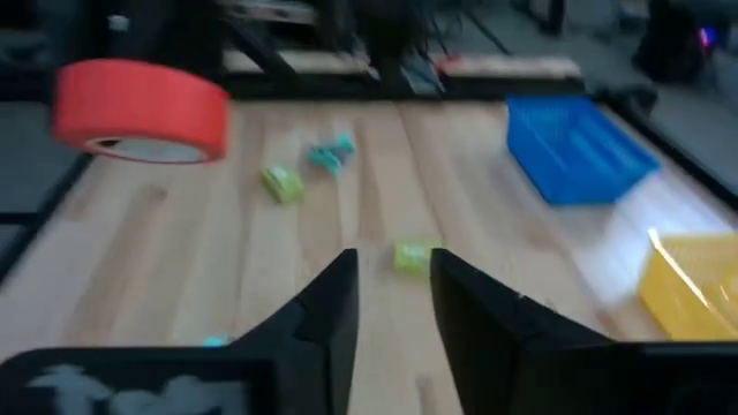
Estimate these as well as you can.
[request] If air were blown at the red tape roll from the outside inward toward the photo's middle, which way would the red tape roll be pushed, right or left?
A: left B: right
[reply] B
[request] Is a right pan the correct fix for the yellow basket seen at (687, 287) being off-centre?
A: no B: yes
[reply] B
